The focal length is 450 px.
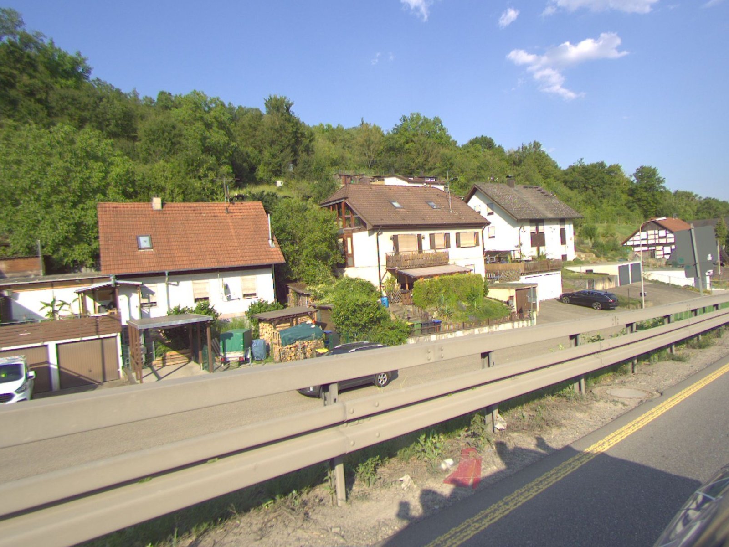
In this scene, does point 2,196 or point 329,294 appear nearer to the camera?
point 329,294

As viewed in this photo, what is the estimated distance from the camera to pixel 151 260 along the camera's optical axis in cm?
2589

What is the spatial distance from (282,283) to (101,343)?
14.5 meters

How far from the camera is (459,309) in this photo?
31937mm

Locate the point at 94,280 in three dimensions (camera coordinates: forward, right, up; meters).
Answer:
(27.63, -16.87, -0.39)

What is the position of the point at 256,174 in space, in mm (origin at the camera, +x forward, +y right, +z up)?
(75345, -18149, 15946)

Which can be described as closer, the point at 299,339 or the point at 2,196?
the point at 299,339

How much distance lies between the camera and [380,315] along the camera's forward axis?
2411cm

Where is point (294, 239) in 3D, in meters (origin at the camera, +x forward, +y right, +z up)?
(33.78, -5.27, 2.48)

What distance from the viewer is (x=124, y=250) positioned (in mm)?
25812

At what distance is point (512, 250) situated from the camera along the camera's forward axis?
54.3 m

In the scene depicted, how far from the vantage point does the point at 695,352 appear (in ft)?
29.3

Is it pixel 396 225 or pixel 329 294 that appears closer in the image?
pixel 329 294

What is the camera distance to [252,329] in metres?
25.7

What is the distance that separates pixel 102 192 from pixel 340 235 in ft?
58.8

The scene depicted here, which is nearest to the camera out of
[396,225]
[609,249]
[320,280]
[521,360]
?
[521,360]

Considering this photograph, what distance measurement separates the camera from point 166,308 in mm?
26595

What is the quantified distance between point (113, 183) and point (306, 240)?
51.4 ft

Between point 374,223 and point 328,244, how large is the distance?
3.74m

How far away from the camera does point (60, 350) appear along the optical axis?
72.1 feet

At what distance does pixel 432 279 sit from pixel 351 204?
324 inches

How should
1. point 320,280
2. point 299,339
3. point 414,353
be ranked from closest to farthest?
point 299,339
point 414,353
point 320,280

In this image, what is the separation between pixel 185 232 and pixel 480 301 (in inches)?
809
